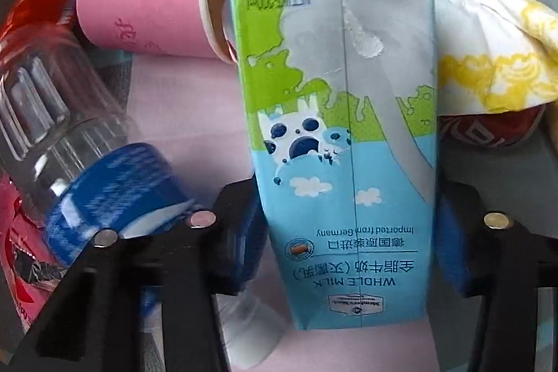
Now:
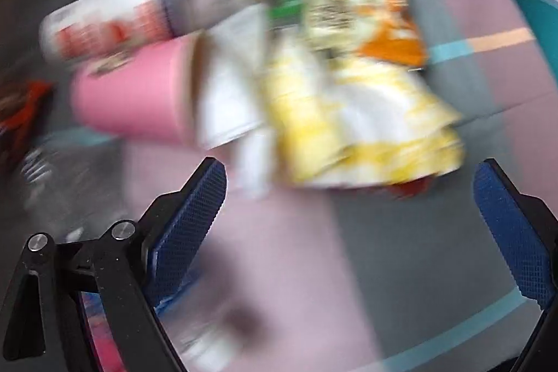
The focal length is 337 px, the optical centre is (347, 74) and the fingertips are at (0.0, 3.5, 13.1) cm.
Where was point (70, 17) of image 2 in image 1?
out of view
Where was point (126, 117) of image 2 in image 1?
[134, 2]
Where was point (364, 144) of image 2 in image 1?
[454, 59]
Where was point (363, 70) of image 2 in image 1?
out of view
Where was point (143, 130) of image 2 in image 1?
[155, 22]
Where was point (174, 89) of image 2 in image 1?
out of view
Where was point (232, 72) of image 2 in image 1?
out of view
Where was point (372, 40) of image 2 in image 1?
out of view
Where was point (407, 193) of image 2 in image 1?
[502, 138]
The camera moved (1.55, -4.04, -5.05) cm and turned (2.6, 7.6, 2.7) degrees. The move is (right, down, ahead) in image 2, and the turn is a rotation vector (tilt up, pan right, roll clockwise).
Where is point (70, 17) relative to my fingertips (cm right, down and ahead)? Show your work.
In image 1: out of view, so can't triangulate
Estimated depth ≈ 16.6 cm
Right of the camera ≈ -18.6 cm
Down from the camera ≈ -3.8 cm
Offset = (right, down, depth) - fingertips = (-18.6, -3.8, 16.6) - (0.0, 3.5, 13.1) = (-18.6, -7.3, 3.5) cm
Would the fingertips close on that exact spot? no
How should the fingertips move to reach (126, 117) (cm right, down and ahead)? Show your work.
In image 1: (134, 2)
Lens distortion: too large to triangulate
Estimated depth ≈ 16.3 cm
Right of the camera ≈ -12.8 cm
Down from the camera ≈ 2.5 cm
Offset = (right, down, depth) - fingertips = (-12.8, 2.5, 16.3) - (0.0, 3.5, 13.1) = (-12.8, -1.0, 3.2) cm
Would the fingertips close on that exact spot? no
